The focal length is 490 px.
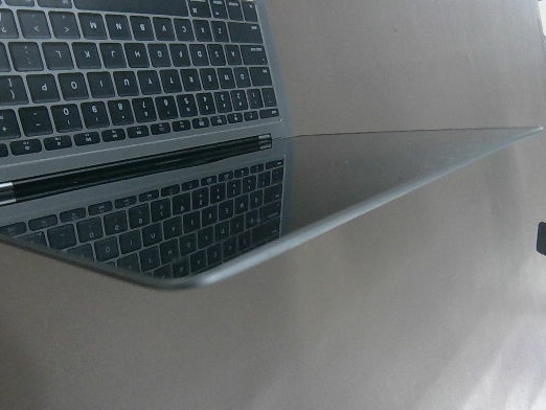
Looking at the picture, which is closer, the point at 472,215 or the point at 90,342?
the point at 90,342

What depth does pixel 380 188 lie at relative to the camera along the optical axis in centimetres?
17.3

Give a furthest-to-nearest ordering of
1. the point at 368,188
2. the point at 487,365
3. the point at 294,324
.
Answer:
the point at 487,365
the point at 294,324
the point at 368,188

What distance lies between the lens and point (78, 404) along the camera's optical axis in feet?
0.949

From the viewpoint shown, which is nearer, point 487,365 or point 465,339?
point 465,339

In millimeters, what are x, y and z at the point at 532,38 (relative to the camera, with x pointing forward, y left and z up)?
(1147, -596, 383)

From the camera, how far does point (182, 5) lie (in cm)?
37.0

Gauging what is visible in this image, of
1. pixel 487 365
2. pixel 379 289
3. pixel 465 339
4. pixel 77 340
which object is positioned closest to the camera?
pixel 77 340

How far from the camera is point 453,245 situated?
71.4 centimetres

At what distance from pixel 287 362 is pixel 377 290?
0.166 meters

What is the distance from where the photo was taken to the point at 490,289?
804 millimetres

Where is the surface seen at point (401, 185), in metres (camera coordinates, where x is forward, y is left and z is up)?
(0.176, -0.046, 0.007)

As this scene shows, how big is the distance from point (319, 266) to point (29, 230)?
33.2 centimetres

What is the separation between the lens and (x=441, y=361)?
65.3cm

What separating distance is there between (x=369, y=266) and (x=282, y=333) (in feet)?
0.517

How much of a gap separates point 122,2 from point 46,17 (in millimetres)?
58

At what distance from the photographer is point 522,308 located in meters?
0.913

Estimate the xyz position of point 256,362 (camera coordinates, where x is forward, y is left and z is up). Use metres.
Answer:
(0.402, 0.014, -0.132)

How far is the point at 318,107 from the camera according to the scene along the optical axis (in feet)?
1.649

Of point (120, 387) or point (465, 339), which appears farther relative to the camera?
point (465, 339)

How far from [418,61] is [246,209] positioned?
0.596m

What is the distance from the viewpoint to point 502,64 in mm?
965

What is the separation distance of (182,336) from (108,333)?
2.36 inches
